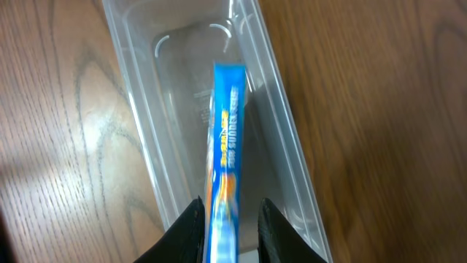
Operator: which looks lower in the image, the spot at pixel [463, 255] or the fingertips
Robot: the spot at pixel [463, 255]
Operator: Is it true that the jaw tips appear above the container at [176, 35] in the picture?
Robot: no
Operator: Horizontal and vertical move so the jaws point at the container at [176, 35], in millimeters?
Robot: left: 73 mm and up: 56 mm
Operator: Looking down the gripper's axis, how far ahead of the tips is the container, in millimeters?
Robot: roughly 255 mm
